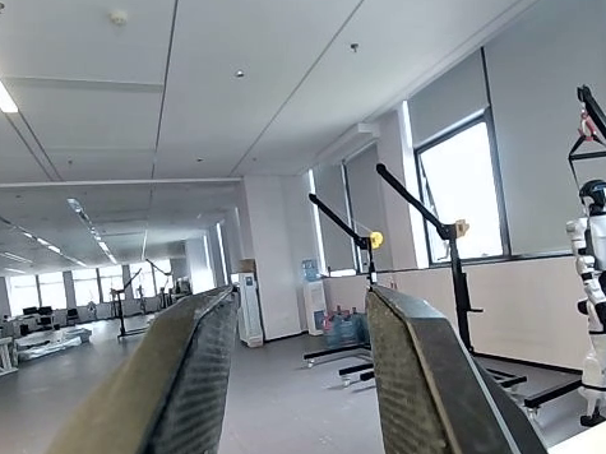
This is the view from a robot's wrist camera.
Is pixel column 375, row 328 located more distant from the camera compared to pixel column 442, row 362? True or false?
true
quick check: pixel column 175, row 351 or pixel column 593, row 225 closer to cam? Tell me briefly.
Pixel column 175, row 351, I think.
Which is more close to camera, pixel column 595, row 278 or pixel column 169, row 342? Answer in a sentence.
Pixel column 169, row 342 is nearer the lens.
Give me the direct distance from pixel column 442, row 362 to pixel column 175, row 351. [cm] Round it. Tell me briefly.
Roughly 5 cm in a straight line.
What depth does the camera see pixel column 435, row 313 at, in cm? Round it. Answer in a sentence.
The camera is 7 cm from pixel column 435, row 313.
